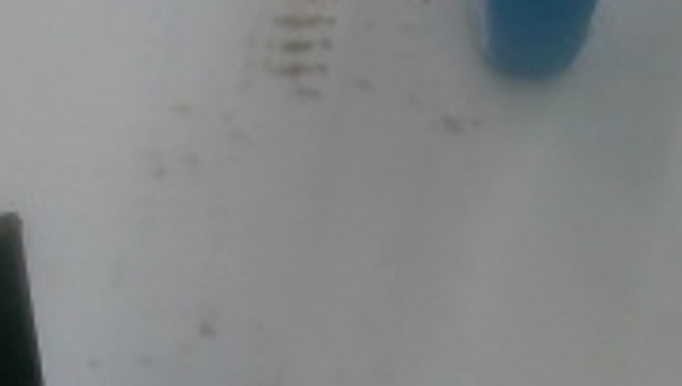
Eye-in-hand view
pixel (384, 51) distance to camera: 14.6 inches.
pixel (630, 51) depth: 13.8 inches.
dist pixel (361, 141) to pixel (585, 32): 4.1 inches.
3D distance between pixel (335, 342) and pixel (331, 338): 0.1 inches.
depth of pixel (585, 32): 12.7 inches.
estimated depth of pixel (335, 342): 14.3 inches.
